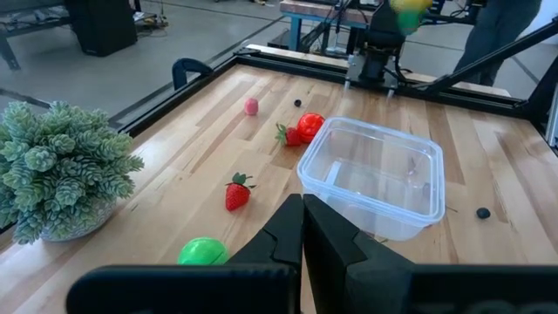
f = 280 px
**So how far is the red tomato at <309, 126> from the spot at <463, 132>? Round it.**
around 33 centimetres

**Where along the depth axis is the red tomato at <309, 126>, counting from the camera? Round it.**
around 48 centimetres

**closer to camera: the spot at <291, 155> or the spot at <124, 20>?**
the spot at <291, 155>

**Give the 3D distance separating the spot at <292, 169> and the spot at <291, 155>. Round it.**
around 4 centimetres

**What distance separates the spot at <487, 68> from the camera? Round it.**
around 59 centimetres

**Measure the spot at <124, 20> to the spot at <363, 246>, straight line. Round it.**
around 403 centimetres

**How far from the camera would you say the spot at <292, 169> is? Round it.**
around 44 centimetres

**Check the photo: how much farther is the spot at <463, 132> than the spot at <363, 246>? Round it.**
around 50 centimetres

